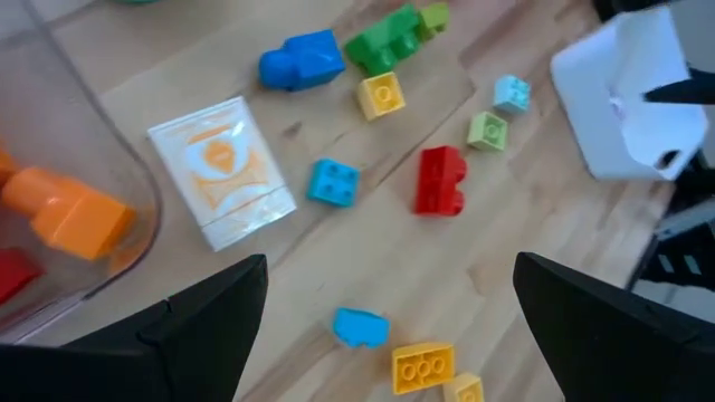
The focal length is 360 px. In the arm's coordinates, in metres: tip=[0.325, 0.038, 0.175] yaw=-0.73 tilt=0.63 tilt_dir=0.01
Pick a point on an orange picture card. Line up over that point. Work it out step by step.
Orange picture card: at (221, 171)
Going straight down, the gripper lands at: (258, 242)
Gap right in the image ≈ -0.029 m
Gap up in the image ≈ 0.050 m
Image right, in the arm's axes = (cos(yaw), sin(yaw)) = (cos(-0.73), sin(-0.73)) = (0.745, -0.667)
Image up, in the arm's axes = (-sin(yaw), cos(yaw)) = (0.667, 0.745)
Move = gap right × image right + gap up × image up = -0.029 × (0.745, -0.667) + 0.050 × (0.667, 0.745) = (0.012, 0.057) m
Goal = tip + move = (0.325, 0.038) + (0.012, 0.057) = (0.337, 0.095) m
Distance to move = √(0.012² + 0.057²) = 0.058 m
Lined up already (within 0.02 m)? 0.058 ≥ 0.02, so no
